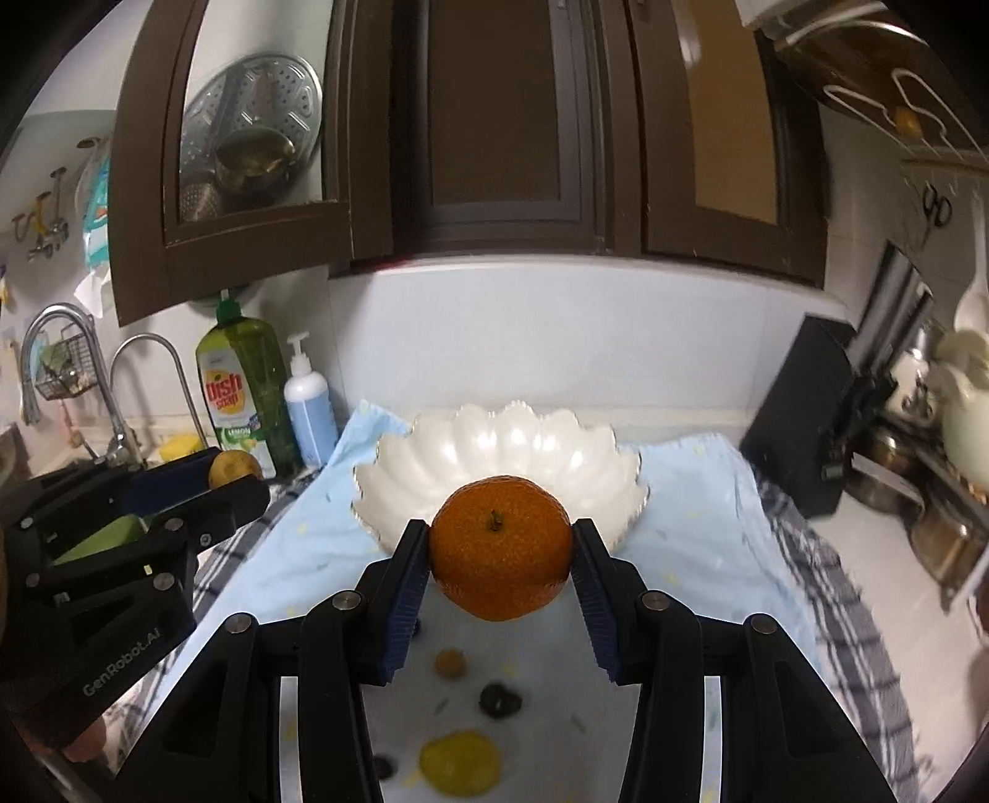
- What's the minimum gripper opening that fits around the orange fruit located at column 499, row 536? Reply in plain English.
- I'd estimate 0.042 meters.
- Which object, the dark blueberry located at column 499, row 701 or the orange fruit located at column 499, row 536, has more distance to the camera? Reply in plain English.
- It would be the dark blueberry.
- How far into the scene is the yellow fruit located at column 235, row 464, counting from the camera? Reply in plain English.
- Close to 0.130 meters.
